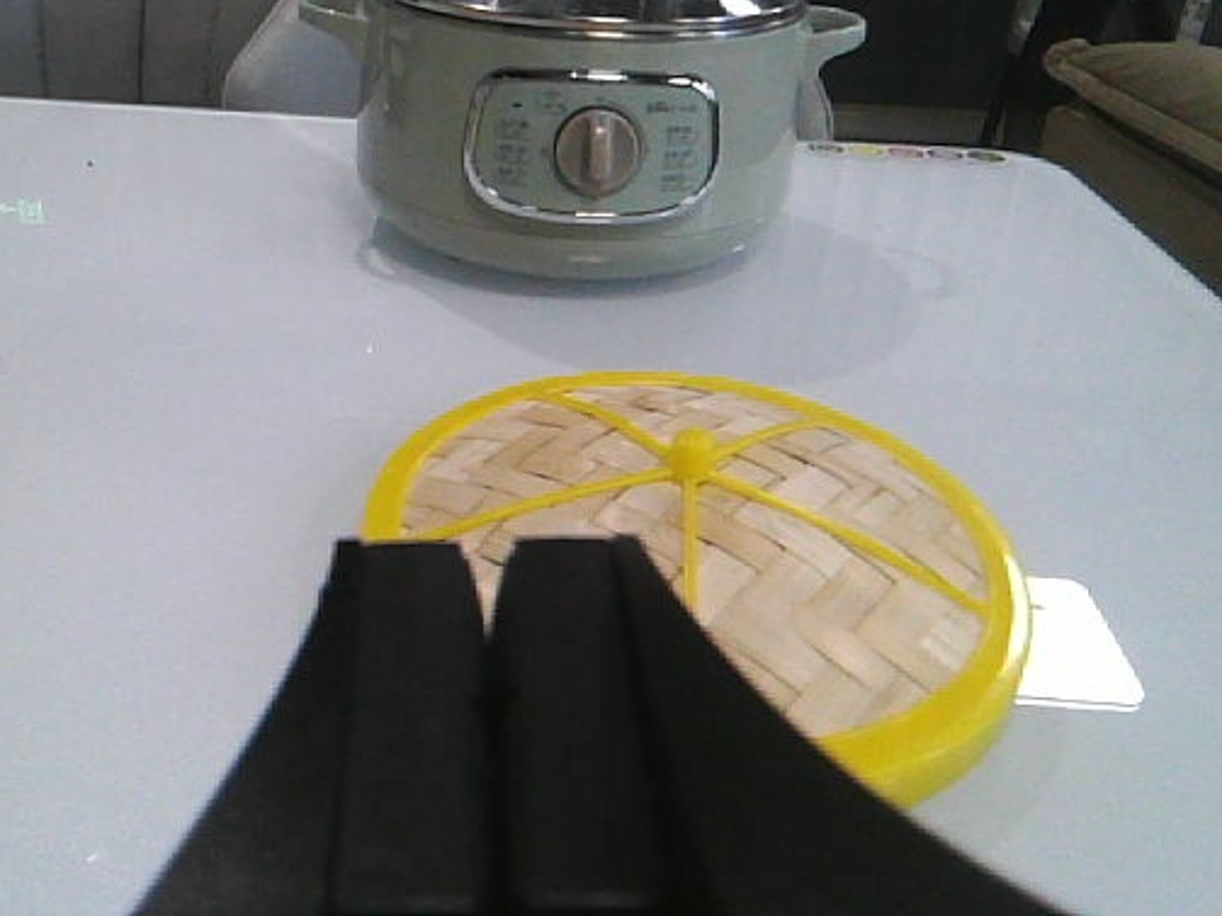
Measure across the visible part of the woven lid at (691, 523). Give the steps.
True size ≈ 21.3 cm
Opposite edges: (451, 411), (1017, 675)
Size in the image = √((1017 − 451)² + (675 − 411)²) = 625 px
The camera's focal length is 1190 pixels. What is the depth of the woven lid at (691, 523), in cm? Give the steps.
Depth = focal length × true size ÷ size in the image = 1190 × 21.3 ÷ 625 = 40.6 cm
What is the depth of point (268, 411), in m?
0.501
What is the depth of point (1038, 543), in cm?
44.1
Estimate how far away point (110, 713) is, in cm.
34.6
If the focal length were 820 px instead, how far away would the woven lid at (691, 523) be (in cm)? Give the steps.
Depth = focal length × true size ÷ size in the image = 820 × 21.3 ÷ 625 = 27.9 cm
